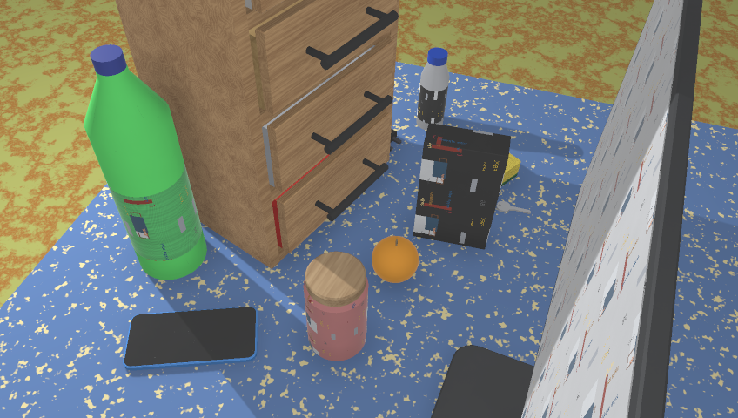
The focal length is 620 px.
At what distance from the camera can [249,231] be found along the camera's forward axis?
78.6 centimetres

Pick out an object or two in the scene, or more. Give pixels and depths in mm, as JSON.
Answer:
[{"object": "phone", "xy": [191, 338], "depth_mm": 732}, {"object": "bottle", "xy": [433, 89], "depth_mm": 951}, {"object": "box", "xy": [459, 185], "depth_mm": 767}, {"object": "jar", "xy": [336, 305], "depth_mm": 639}]

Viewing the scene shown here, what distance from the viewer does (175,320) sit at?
29.48 inches

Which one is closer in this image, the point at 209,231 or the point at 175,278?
the point at 175,278

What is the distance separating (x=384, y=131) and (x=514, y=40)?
5.340 feet

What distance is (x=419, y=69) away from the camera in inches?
44.40

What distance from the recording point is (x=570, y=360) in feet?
1.16

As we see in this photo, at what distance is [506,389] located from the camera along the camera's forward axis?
69.6 centimetres

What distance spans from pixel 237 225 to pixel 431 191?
25.3cm

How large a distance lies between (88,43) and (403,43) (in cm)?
114.6

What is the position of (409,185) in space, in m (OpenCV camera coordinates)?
(0.061, -0.035, 0.925)

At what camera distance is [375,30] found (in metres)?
0.66

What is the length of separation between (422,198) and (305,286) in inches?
8.49

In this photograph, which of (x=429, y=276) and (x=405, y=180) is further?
(x=405, y=180)

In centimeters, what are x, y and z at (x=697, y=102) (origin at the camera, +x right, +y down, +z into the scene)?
(111.1, -36.1, 208.9)

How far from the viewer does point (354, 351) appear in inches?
28.23

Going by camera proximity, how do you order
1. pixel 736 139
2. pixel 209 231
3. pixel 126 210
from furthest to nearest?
pixel 736 139 → pixel 209 231 → pixel 126 210

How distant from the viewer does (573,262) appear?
20.52 inches
